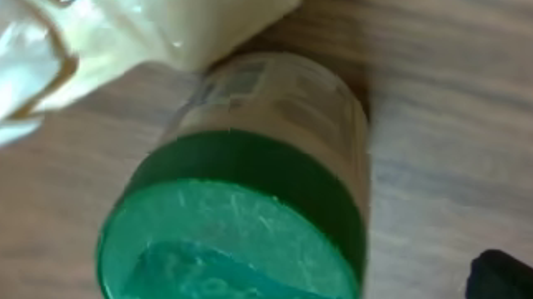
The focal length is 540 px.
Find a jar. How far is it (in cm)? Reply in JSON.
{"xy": [239, 230], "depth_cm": 11.7}
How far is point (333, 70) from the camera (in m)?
0.188
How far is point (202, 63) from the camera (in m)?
0.186
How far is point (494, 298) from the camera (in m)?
0.086
